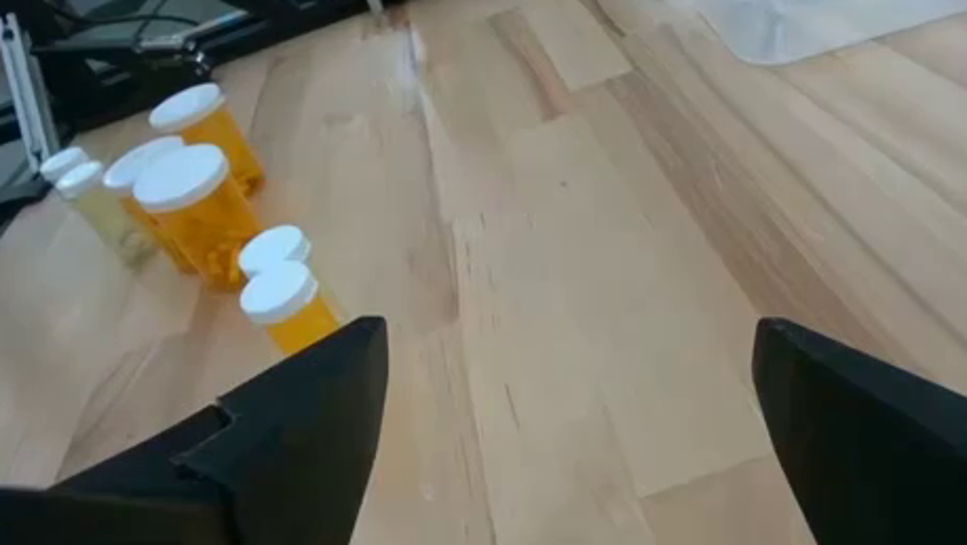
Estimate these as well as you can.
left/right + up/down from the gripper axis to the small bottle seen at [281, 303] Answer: The alignment correction needed for the small bottle seen at [281, 303] in the gripper's own frame is 92 mm left and 53 mm down.
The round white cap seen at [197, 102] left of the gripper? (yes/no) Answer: Yes
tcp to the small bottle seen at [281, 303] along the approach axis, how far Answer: About 118 mm along the axis.
